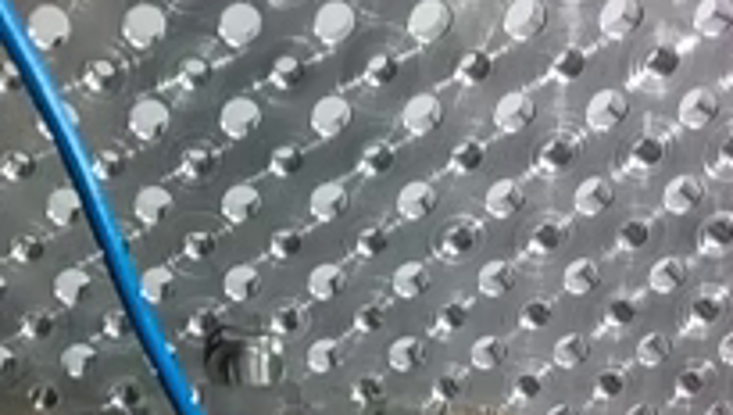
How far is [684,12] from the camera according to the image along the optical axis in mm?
228

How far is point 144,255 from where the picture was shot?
0.23 metres

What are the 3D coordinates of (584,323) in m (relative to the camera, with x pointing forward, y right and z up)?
(0.254, 0.050, -0.027)

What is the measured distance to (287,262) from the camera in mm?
239

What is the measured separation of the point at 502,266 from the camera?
246 millimetres

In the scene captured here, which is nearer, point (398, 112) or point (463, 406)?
point (398, 112)

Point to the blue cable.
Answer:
(84, 184)

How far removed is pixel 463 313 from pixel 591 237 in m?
0.03

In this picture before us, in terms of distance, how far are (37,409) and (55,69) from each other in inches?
3.21

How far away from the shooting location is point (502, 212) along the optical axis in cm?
24.1

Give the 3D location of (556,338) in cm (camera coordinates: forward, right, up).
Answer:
(25.5, 4.4, -3.0)

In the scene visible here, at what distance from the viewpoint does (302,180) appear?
232 mm

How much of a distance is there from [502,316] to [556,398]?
27 millimetres

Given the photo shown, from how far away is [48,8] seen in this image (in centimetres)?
21.1

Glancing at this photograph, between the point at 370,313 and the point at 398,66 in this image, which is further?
the point at 370,313

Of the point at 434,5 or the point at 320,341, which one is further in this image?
the point at 320,341

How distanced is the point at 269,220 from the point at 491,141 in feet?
0.16

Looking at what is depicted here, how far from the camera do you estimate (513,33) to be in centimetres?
22.7
